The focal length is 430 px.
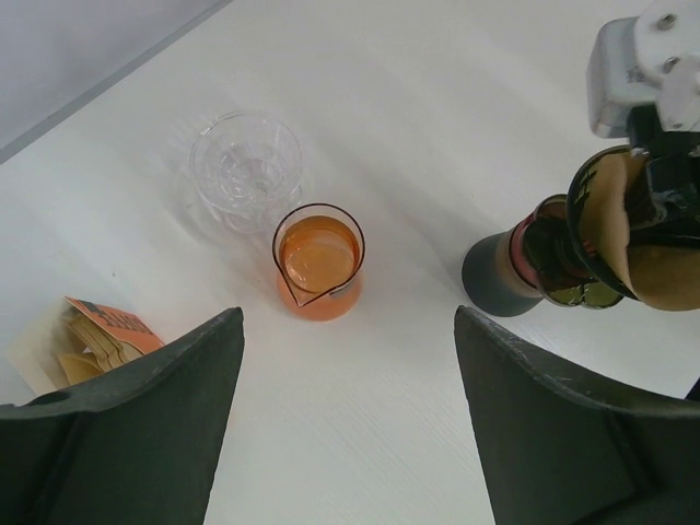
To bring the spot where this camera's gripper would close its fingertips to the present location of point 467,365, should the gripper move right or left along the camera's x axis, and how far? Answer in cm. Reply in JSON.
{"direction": "right", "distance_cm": 3.8}

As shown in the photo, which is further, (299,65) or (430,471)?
(299,65)

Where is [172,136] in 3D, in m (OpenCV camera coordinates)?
(-0.206, -0.147, 0.482)

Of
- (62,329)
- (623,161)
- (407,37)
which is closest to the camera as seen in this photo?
(623,161)

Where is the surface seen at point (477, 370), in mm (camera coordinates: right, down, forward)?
(36, 30, 124)

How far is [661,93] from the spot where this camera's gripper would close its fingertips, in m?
0.137

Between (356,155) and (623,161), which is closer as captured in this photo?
(623,161)

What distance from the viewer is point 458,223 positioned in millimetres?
480

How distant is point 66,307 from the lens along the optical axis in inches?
12.49

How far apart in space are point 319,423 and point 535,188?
35.6 cm

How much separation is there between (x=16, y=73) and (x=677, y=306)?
0.592 meters

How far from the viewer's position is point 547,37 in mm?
548

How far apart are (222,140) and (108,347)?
0.867ft

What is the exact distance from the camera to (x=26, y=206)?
452mm

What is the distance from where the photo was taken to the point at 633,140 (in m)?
0.167

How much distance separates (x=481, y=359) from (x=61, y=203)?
494mm

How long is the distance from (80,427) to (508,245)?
357 mm

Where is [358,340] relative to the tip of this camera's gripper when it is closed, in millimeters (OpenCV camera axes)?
(6, 60, 294)

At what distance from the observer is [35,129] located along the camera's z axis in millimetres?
477

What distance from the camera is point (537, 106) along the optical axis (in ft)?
1.715

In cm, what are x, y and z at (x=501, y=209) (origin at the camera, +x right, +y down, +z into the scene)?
(16.9, -6.5, 48.8)

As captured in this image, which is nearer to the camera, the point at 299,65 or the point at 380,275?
the point at 380,275

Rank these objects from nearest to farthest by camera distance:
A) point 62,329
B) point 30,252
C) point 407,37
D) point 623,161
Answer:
point 623,161 < point 62,329 < point 30,252 < point 407,37

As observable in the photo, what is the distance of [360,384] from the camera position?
0.433 meters

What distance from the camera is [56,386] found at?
1.019 ft

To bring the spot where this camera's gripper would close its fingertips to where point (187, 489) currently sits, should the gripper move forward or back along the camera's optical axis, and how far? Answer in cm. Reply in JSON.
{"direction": "back", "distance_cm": 5.0}

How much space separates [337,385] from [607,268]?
0.273 m
